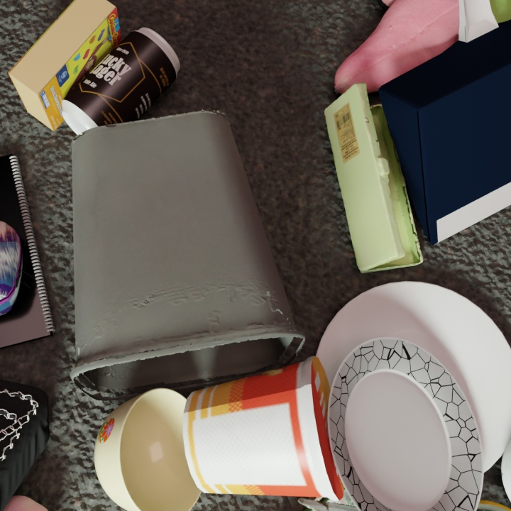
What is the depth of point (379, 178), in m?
0.651
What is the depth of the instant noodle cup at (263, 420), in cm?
59.9
